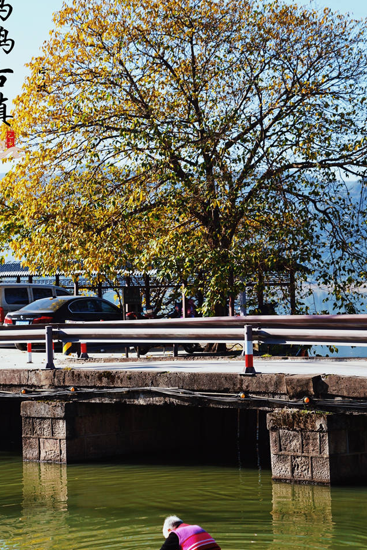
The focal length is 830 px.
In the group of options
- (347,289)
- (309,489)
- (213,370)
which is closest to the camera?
(309,489)

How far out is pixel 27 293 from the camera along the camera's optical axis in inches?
943

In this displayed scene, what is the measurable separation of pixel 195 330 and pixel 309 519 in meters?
4.21

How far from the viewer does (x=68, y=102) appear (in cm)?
1950

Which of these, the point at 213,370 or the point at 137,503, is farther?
the point at 213,370

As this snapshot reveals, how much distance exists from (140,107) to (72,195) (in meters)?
2.61

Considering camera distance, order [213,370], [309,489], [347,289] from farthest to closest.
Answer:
[347,289], [213,370], [309,489]

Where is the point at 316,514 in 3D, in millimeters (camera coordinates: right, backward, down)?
(1516, -9445, 2735)

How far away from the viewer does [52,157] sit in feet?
64.8

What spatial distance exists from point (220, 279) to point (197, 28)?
5.96 meters

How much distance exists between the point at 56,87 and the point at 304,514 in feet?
44.0

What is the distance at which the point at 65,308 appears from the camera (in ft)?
69.1

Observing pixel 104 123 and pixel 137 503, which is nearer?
pixel 137 503

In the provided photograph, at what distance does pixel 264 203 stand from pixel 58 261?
16.6ft

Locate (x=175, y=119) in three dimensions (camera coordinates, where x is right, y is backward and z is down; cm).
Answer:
(-19, -1903, -357)

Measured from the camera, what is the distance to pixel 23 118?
1974cm

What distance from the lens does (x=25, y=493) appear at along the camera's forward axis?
448 inches

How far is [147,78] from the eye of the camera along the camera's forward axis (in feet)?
64.1

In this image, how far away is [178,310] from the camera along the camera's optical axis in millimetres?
23577

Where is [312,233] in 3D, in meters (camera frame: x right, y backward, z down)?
(2.97, -19.13, -0.97)

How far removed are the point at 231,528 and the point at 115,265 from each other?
1075 centimetres

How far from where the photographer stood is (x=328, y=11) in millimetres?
19873
